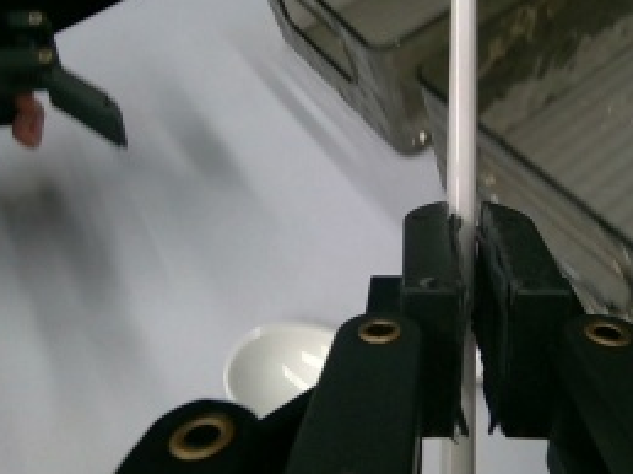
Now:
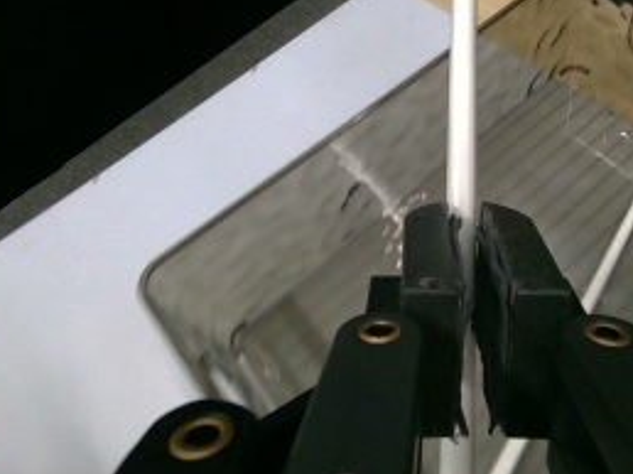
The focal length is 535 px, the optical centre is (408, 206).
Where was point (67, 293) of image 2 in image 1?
[169, 26]
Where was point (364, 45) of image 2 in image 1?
out of view
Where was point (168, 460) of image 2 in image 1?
on the gripper
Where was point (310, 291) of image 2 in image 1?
[346, 12]
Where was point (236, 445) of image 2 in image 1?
on the gripper
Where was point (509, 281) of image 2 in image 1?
on the gripper
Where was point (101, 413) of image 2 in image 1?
[192, 82]
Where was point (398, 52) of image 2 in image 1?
out of view
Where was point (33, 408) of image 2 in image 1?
[143, 82]
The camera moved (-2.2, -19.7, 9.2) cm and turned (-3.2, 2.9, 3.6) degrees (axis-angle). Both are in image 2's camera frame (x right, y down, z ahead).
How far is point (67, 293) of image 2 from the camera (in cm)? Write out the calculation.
In image 1: (169, 26)
Lens distortion: small
Without the rotation = (169, 26) rotated by (3.2, -2.9, -3.6) degrees = (118, 4)
Disparity in y = 4 − 293 = -289 px
Pixels from centre = 4 − 206 = -202 px
Depth = (focal length × move down − pixels from centre × move ahead) ÷ disparity = (535 × (-19.7) − (-202) × 9.2) ÷ (-289) = (-10539.5 − (-1858.4)) ÷ (-289) = -8681.1 ÷ (-289) = 30.0 cm
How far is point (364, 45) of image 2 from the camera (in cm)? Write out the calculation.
In image 1: out of view, so can't triangulate
Depth by eye ≈ 36.0 cm
